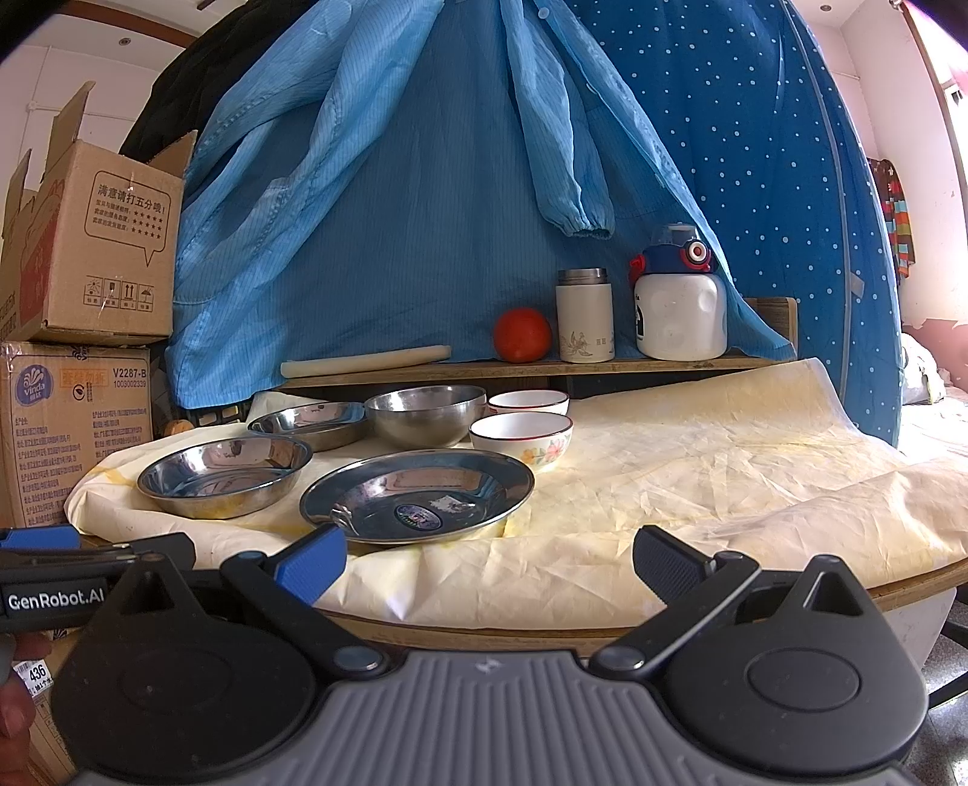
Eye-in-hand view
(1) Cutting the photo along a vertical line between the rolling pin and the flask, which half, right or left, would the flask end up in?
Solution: Right
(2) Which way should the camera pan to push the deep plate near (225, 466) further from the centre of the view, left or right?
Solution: Right
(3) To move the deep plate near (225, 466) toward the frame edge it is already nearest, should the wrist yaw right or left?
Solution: Right
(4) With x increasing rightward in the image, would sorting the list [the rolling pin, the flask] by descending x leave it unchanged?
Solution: No
